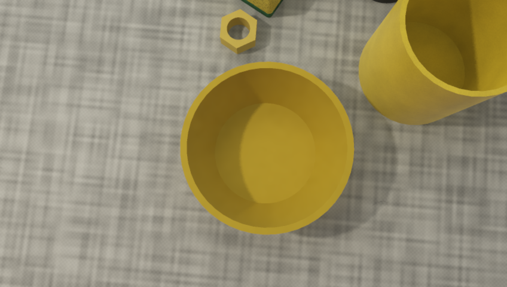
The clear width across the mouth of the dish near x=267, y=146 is 10.1 cm.
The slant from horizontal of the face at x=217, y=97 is 72 deg.
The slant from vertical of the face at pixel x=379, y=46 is 0 deg.
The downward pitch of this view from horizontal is 83 deg.
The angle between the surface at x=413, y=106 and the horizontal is 90 deg.
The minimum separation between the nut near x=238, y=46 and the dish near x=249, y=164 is 3.0 cm.
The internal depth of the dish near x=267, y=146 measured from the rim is 4.1 cm.
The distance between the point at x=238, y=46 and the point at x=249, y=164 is 8.5 cm.
